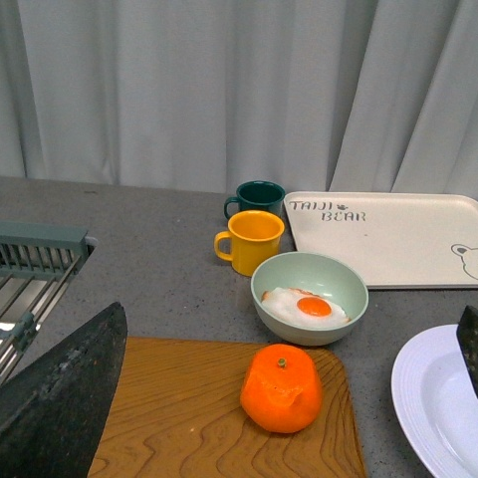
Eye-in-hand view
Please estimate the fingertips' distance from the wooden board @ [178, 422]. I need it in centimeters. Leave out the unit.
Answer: 30.3
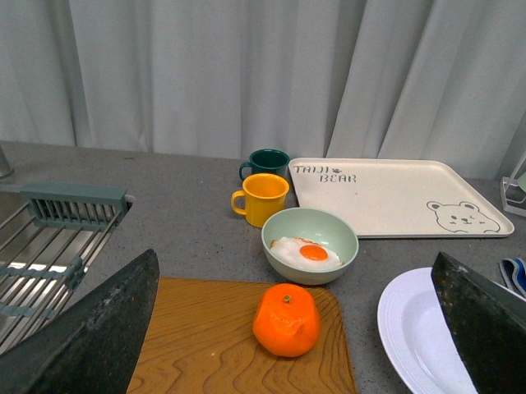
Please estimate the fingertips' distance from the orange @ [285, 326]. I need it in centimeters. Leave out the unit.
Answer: 24.9
